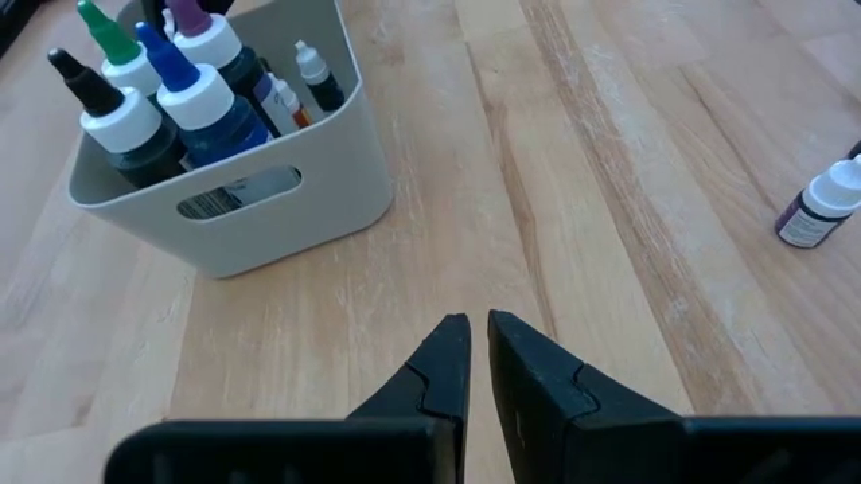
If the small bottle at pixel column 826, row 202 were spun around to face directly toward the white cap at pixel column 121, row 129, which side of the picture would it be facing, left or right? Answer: Left
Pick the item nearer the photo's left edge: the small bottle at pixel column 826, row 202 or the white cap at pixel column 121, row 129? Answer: The white cap
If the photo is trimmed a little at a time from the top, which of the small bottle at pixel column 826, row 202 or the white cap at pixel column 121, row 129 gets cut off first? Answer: The white cap
